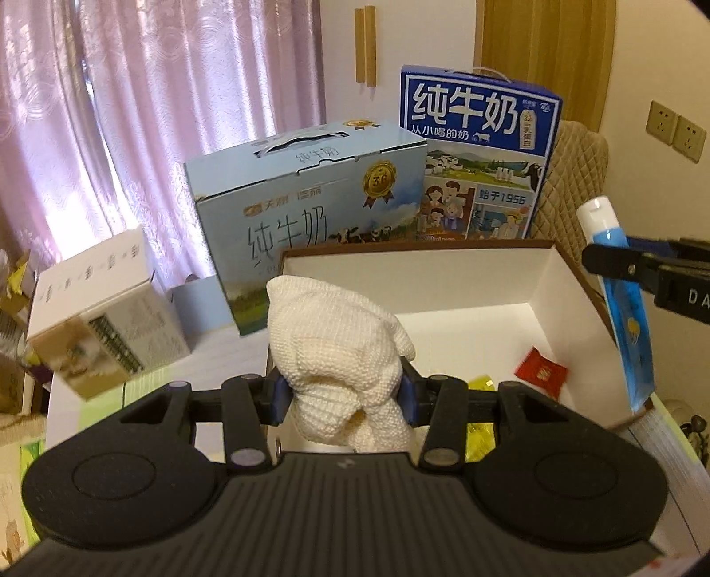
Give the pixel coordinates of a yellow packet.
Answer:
(481, 433)

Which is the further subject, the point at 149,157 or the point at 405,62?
the point at 149,157

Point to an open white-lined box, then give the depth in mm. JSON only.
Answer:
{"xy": [466, 275], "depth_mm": 398}

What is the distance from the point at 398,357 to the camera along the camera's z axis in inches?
5.30

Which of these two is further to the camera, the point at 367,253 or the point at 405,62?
the point at 405,62

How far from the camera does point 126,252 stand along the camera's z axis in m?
0.339

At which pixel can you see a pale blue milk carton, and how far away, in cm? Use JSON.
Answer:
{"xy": [306, 213], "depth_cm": 35.2}

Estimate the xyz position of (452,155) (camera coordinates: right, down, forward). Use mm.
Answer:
(150, -181, 431)

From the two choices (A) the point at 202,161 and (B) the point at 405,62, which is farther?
(B) the point at 405,62

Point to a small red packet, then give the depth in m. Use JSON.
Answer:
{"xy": [541, 371], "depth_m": 0.339}

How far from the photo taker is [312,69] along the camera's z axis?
104.8cm

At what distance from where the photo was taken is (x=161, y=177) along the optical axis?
1.108 meters

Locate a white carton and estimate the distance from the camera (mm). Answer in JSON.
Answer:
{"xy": [102, 315], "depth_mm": 287}

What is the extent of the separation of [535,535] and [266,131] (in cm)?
133.9

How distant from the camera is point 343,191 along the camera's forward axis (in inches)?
14.10

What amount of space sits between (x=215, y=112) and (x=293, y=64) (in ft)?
1.121

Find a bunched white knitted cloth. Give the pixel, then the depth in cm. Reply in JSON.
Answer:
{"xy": [341, 351], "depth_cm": 12.3}

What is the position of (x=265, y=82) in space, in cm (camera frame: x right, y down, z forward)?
(-29.9, -74.1, 104.0)

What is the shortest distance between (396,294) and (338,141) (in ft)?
0.657

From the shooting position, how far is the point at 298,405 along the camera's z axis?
13.1cm

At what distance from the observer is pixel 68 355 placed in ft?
0.915

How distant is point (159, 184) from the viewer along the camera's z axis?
44.06 inches

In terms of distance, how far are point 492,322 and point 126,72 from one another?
129.8 cm
